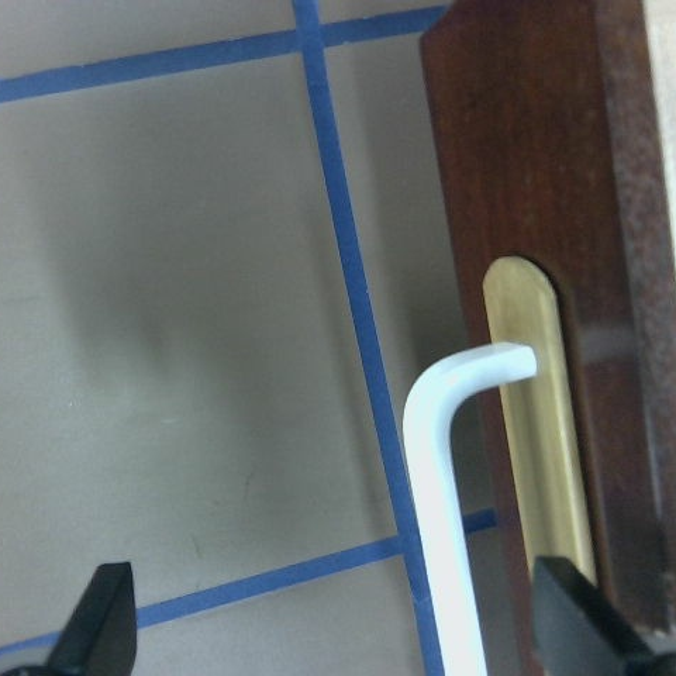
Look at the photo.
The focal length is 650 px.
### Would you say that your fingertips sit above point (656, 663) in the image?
Yes.

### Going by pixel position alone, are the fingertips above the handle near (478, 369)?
No.

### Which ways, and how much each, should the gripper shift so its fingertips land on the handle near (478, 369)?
From the current fingertip position, the handle near (478, 369) is reached by moving 4.3 cm to the right, 4.7 cm up and 2.8 cm forward.

